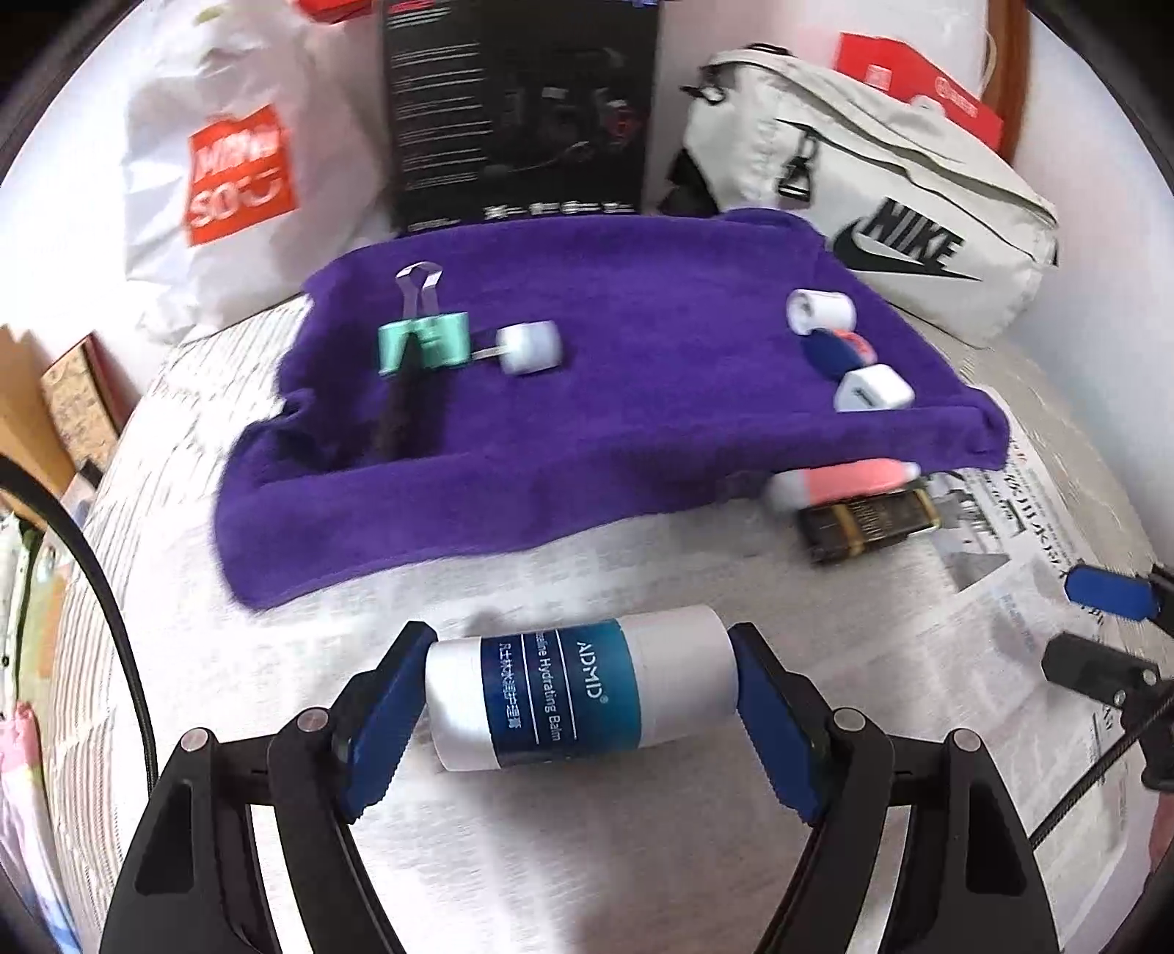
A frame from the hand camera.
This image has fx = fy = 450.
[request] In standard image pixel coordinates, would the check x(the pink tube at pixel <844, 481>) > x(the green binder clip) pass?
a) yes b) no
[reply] a
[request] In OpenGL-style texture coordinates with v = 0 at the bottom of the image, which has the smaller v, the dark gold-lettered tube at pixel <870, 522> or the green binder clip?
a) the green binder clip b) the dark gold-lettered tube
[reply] b
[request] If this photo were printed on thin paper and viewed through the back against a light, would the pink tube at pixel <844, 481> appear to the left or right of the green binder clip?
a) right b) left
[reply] b
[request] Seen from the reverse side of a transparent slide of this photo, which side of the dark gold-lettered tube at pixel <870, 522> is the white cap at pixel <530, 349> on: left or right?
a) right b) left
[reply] a
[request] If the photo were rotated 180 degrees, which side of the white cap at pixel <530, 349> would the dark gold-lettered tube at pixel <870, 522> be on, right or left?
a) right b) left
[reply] b
